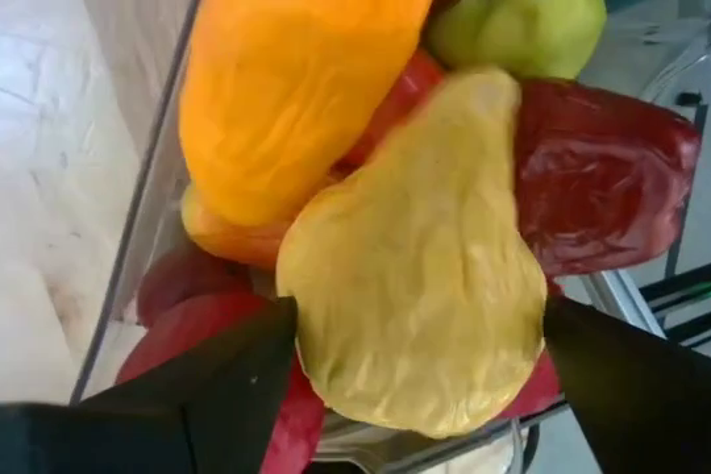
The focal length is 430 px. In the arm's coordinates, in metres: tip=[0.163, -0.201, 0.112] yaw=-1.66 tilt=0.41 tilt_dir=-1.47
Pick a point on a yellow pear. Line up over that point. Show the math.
Yellow pear: pixel (419, 265)
Spot straight below the gripper: (428, 315)
Offset right in the image ≈ -0.004 m
Offset up in the image ≈ 0.016 m
Image right, in the arm's axes = (cos(yaw), sin(yaw)) = (cos(-1.66), sin(-1.66)) = (-0.089, -0.996)
Image up, in the arm's axes = (-sin(yaw), cos(yaw)) = (0.996, -0.089)
Move = offset right × image right + offset up × image up = -0.004 × (-0.089, -0.996) + 0.016 × (0.996, -0.089) = (0.016, 0.003) m
Goal = tip + move = (0.163, -0.201) + (0.016, 0.003) = (0.179, -0.198) m
Length of the move = √(0.016² + 0.003²) = 0.016 m
Lined up before the move (within 0.02 m)? 0.016 < 0.02, so yes
